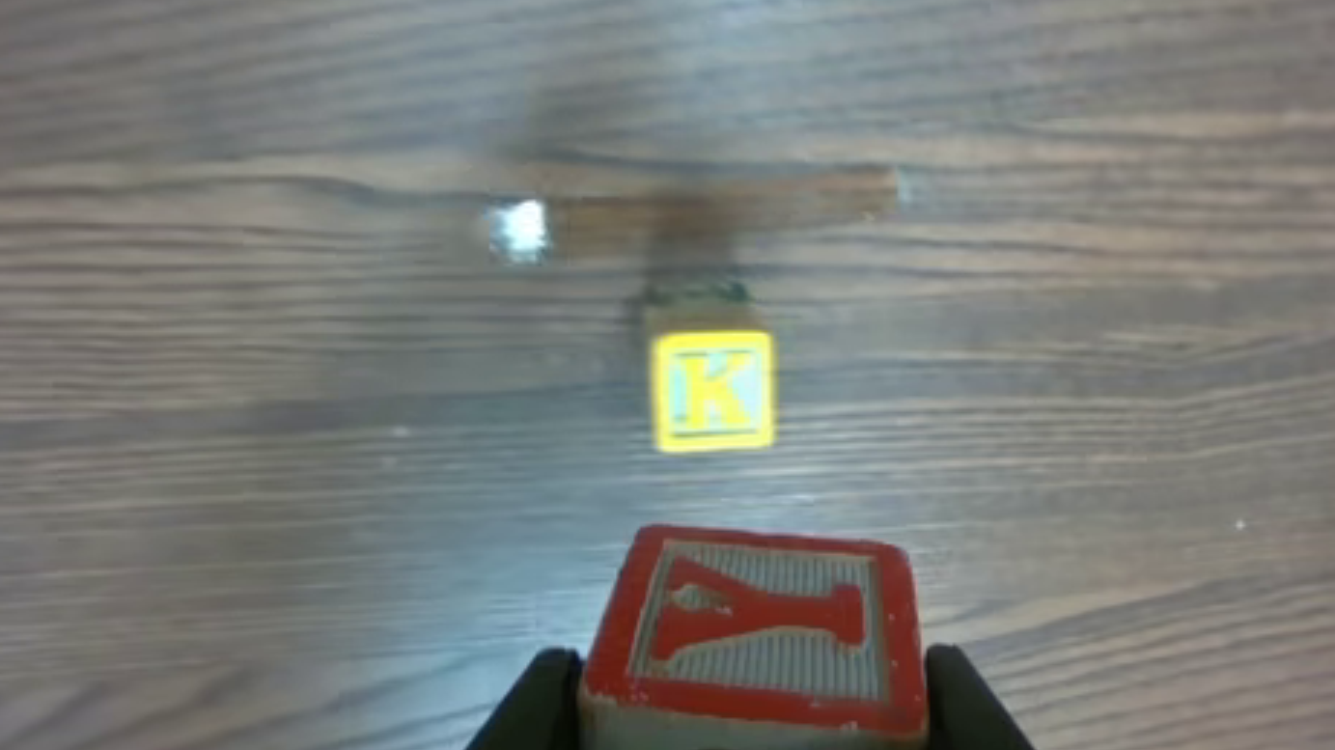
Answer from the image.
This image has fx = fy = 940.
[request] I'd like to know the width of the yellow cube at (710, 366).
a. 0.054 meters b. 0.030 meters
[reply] b
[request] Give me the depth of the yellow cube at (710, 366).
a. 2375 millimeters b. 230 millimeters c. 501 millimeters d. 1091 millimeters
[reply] b
